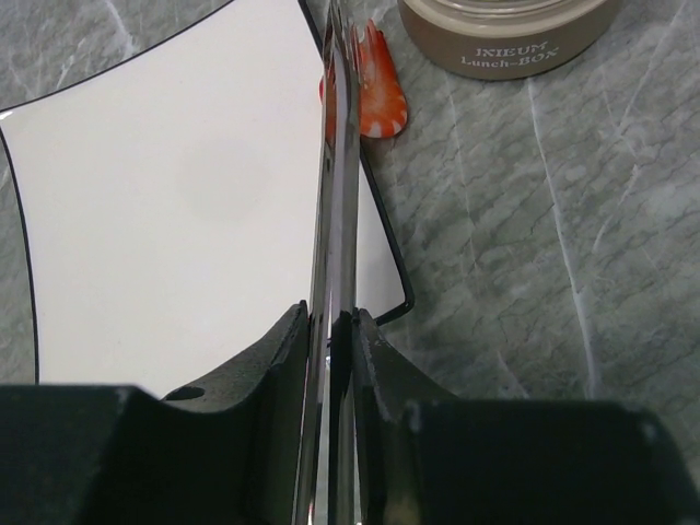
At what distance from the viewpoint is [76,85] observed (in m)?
0.274

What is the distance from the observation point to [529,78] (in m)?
0.220

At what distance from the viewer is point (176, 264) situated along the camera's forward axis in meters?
0.238

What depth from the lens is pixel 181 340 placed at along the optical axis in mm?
226

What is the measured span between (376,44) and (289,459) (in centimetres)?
21.8

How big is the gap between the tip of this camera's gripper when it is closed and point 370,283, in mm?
51

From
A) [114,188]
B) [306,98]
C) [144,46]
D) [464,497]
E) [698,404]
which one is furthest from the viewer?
[144,46]

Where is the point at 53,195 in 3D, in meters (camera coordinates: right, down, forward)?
(-0.184, -0.044, 0.264)

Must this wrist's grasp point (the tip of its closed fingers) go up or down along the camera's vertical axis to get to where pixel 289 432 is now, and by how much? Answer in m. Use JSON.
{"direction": "down", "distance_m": 0.018}

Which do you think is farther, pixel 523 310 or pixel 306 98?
pixel 306 98

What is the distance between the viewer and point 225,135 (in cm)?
24.6

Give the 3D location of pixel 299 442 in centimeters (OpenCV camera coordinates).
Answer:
(-1.2, 4.4, 10.6)

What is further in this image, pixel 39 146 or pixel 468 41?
pixel 39 146

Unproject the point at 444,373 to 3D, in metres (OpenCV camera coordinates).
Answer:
(0.045, 0.051, 0.202)

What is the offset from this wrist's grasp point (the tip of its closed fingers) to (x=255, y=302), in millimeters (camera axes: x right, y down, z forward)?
(-42, 1, 70)

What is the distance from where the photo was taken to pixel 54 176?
0.266 m

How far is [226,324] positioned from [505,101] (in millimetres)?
185

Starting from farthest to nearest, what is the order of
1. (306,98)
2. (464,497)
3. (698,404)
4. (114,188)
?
(114,188) → (306,98) → (698,404) → (464,497)

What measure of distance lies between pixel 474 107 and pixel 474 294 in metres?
0.099

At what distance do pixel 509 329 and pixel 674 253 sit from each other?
7.9 cm

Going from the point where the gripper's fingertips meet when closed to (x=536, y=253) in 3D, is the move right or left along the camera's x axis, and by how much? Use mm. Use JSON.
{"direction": "right", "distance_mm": 95}

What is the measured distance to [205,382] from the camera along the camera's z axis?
0.270ft

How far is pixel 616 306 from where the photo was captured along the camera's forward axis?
7.44 inches

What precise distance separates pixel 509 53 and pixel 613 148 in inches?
2.67

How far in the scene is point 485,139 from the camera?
22.0 cm

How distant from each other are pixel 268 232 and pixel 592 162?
0.539 feet
